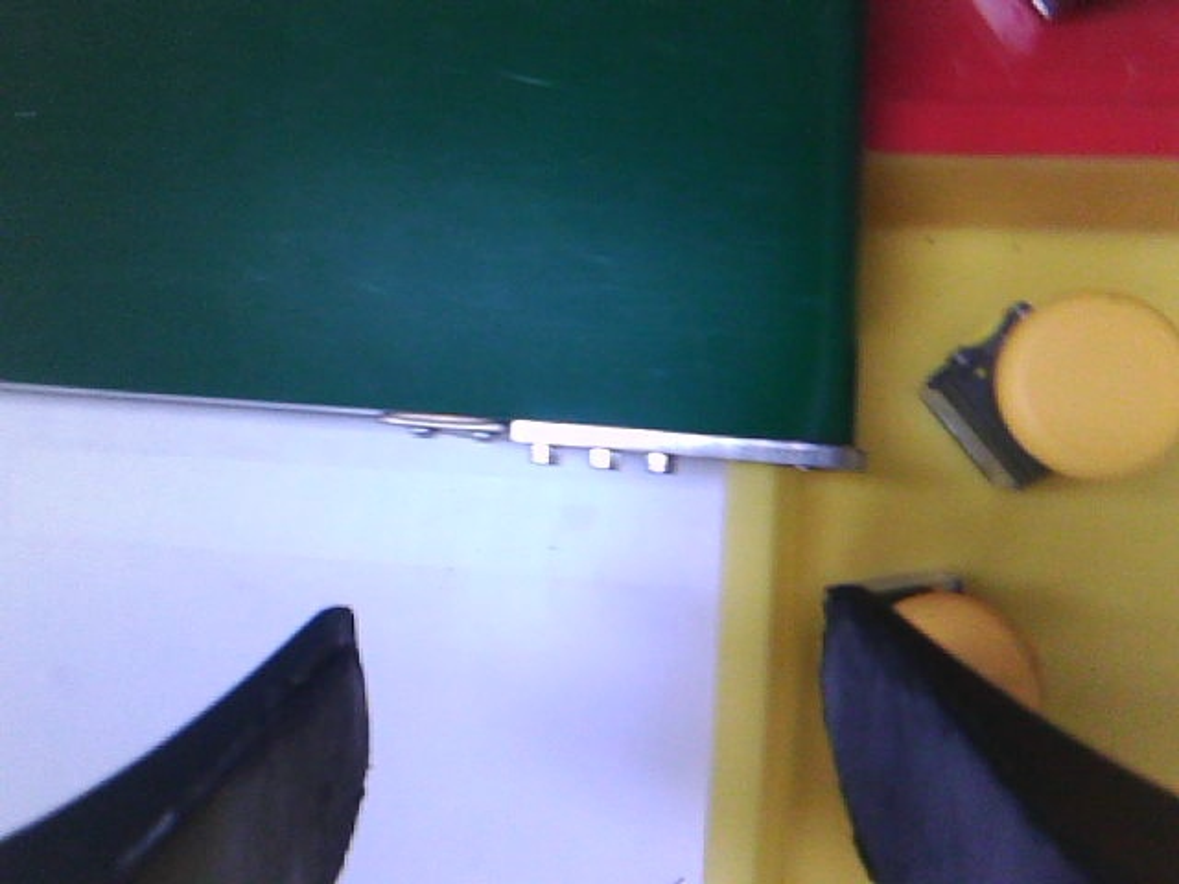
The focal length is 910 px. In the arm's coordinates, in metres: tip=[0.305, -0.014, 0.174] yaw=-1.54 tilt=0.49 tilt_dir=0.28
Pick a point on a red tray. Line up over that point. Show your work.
Red tray: at (1034, 102)
Where the gripper would land: (673, 587)
Offset right in the picture ≈ 0.099 m
Offset up in the picture ≈ 0.124 m
Picture right, in the arm's axes = (cos(yaw), sin(yaw)) = (cos(-1.54), sin(-1.54)) = (0.031, -1.000)
Picture up, in the arm's axes = (-sin(yaw), cos(yaw)) = (1.000, 0.031)
Move = offset right × picture right + offset up × picture up = 0.099 × (0.031, -1.000) + 0.124 × (1.000, 0.031) = (0.127, -0.095) m
Goal = tip + move = (0.305, -0.014) + (0.127, -0.095) = (0.432, -0.109) m
Distance to move = √(0.127² + (-0.095)²) = 0.159 m
Lined up to begin with (within 0.02 m)? 0.159 ≥ 0.02, so no
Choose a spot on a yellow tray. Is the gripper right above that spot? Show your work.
Yellow tray: at (809, 553)
Where the gripper would land: (673, 587)
Offset right in the picture ≈ 0.041 m
Offset up in the picture ≈ 0.010 m
Picture right, in the arm's axes = (cos(yaw), sin(yaw)) = (cos(-1.54), sin(-1.54)) = (0.031, -1.000)
Picture up, in the arm's axes = (-sin(yaw), cos(yaw)) = (1.000, 0.031)
Move = offset right × picture right + offset up × picture up = 0.041 × (0.031, -1.000) + 0.010 × (1.000, 0.031) = (0.011, -0.041) m
Goal = tip + move = (0.305, -0.014) + (0.011, -0.041) = (0.316, -0.055) m
Distance to move = √(0.011² + (-0.041)²) = 0.042 m
Lined up (within 0.02 m)? 0.042 ≥ 0.02, so no
